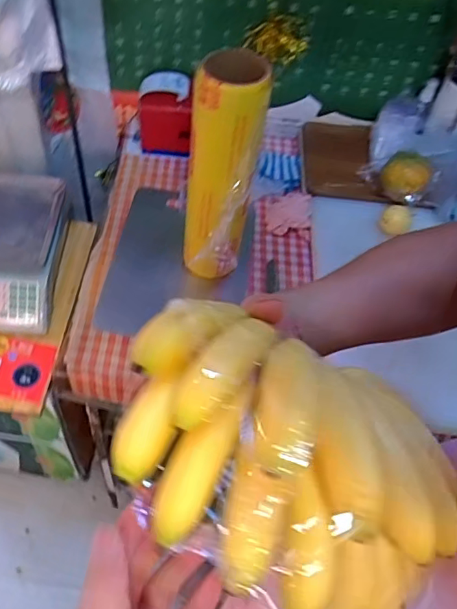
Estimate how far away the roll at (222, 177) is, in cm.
74.4
